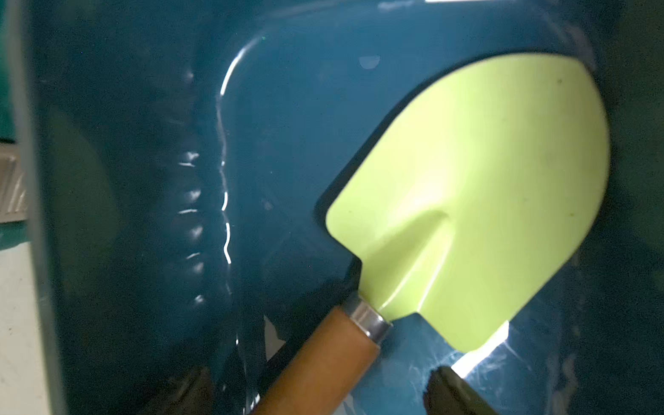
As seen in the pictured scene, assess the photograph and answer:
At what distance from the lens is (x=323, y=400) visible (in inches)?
3.79

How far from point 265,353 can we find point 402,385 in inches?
2.42

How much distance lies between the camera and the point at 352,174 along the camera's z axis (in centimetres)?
11.3

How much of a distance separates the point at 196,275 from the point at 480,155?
116 mm

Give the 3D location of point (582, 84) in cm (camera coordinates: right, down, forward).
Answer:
(7.7, -3.5, 9.3)

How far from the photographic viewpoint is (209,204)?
11.8 cm

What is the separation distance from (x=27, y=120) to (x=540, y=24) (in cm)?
14.8

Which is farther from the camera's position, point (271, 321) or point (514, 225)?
point (271, 321)

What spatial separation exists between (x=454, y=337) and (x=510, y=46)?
0.099m

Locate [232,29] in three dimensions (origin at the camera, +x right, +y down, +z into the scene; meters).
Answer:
(-0.038, -0.063, 0.108)

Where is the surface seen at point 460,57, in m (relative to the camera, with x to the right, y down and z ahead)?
(0.045, -0.049, 0.104)

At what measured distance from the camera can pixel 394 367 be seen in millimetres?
121

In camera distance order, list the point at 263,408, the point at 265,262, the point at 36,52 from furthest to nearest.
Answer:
the point at 265,262 > the point at 263,408 > the point at 36,52

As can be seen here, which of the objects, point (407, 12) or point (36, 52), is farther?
point (407, 12)

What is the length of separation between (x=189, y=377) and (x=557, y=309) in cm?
13.2

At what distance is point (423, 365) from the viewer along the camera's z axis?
120mm

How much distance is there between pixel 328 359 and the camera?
0.320 ft

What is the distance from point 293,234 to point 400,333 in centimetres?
6.0

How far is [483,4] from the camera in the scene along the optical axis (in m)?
0.101

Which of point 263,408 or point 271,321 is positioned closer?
point 263,408

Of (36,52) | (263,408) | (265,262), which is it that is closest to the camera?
(36,52)

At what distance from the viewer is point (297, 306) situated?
0.123 metres

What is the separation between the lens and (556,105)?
0.095 metres
